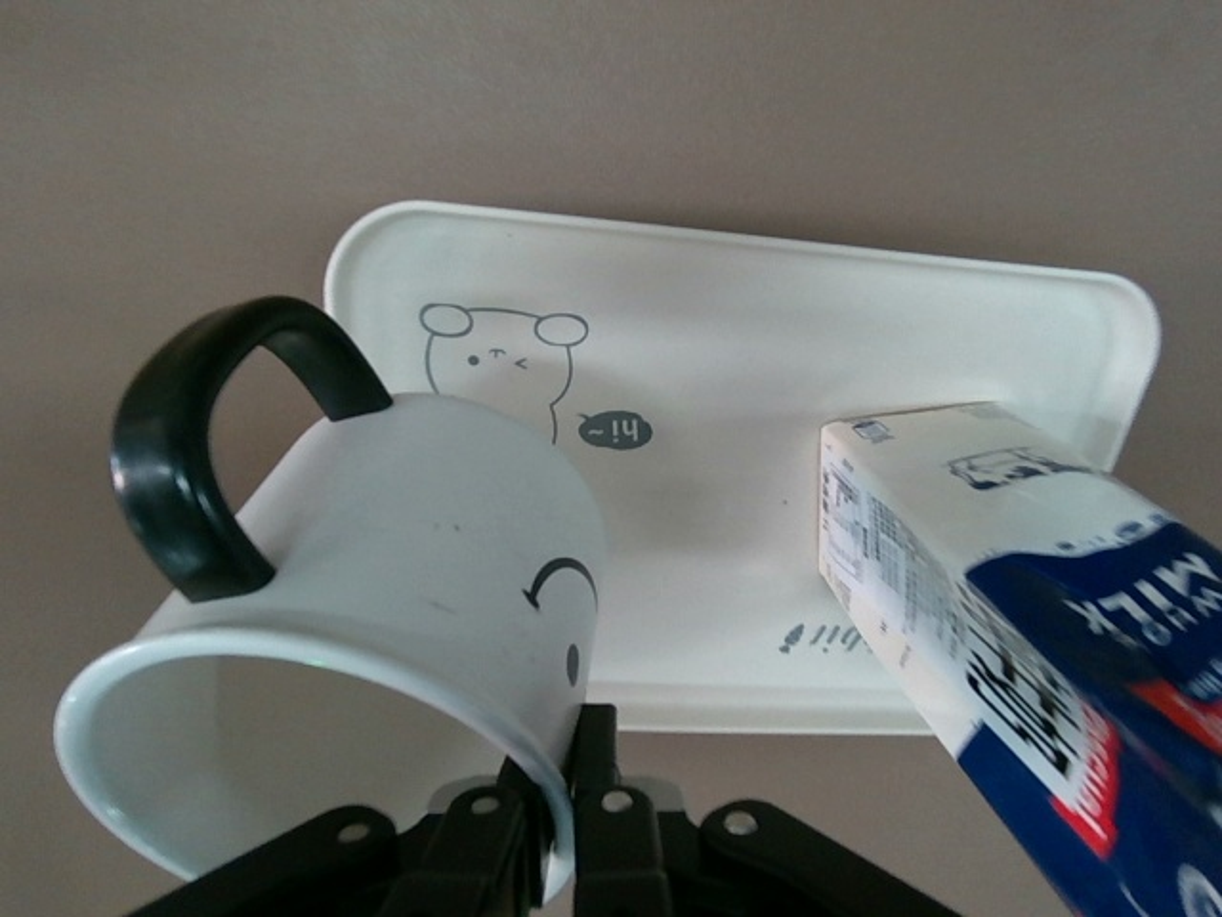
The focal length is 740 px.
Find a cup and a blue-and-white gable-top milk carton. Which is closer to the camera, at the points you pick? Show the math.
Cup: at (375, 635), depth ~ 11.6 cm
Blue-and-white gable-top milk carton: at (1041, 610), depth ~ 18.2 cm
Depths: 11.6 < 18.2
Answer: cup
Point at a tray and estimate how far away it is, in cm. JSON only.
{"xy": [680, 358], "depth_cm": 27.7}
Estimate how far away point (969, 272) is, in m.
0.270
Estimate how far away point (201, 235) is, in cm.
24.9
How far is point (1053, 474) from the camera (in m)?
0.223
